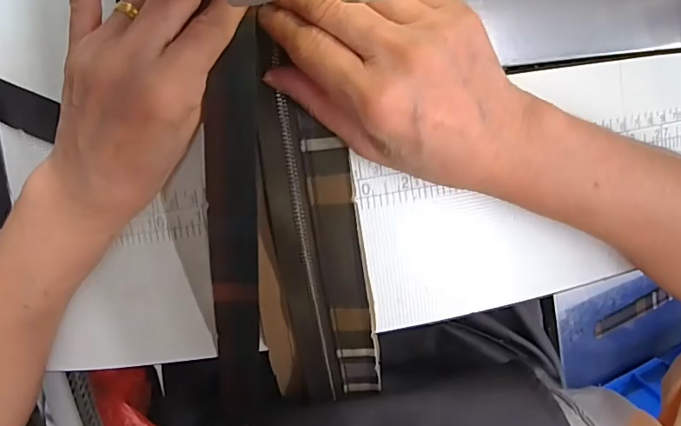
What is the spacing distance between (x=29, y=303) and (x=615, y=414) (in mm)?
335

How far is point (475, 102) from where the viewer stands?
0.21m

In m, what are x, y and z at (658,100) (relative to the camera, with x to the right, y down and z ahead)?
(0.185, -0.060, 0.265)

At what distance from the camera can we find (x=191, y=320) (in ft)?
0.86

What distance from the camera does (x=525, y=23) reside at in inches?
9.76

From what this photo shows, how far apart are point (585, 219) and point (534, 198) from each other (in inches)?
1.22

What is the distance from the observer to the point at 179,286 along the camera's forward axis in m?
0.26

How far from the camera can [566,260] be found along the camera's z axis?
0.910ft

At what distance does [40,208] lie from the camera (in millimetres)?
205

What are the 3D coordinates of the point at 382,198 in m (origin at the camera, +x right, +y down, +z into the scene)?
(0.020, -0.007, 0.260)

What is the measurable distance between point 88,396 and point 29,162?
0.35 metres

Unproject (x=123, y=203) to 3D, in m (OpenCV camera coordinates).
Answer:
(-0.092, -0.003, 0.215)

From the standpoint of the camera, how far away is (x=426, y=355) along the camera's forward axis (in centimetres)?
41.5

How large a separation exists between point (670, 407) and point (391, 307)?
187 millimetres

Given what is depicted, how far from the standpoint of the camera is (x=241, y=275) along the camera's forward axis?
0.800ft

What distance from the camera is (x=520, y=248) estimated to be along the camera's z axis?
0.27 metres

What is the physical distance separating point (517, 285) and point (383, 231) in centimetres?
8.2
